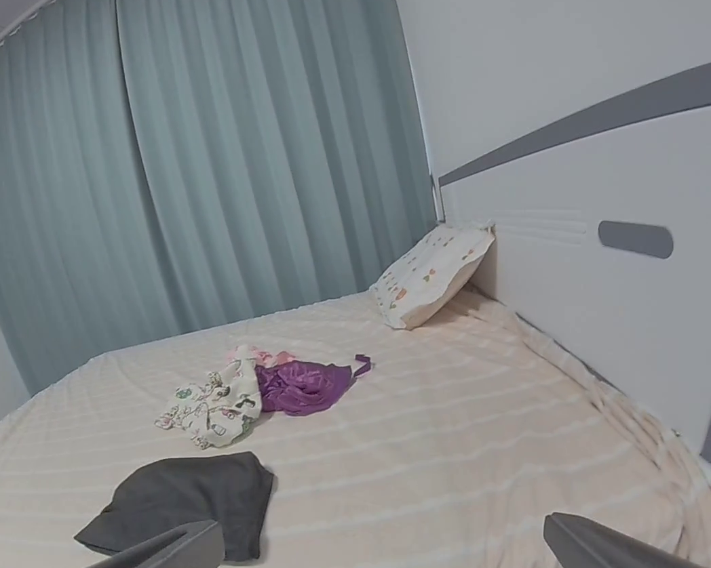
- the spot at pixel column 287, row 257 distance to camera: 6.5 ft
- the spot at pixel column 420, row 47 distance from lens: 4.9 ft
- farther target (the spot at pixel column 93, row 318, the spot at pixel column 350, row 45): The spot at pixel column 93, row 318
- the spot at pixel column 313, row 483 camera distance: 1.5 ft
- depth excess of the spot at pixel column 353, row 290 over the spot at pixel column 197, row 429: 4.6 ft
